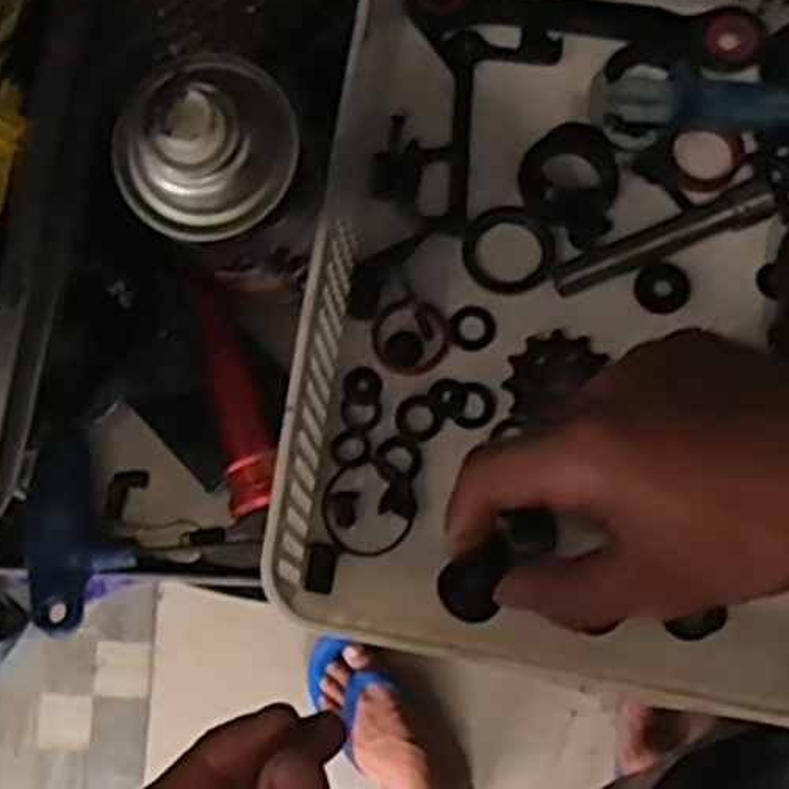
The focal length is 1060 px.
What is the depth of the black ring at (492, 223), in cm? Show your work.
Edges: (461, 250), (555, 250)
Real size ≈ 4.3 cm
Size in pixels = 555 - 461 = 94 px
Depth = focal length * real size / size in pixels = 1060 * 4.3 / 94 = 48.5 cm
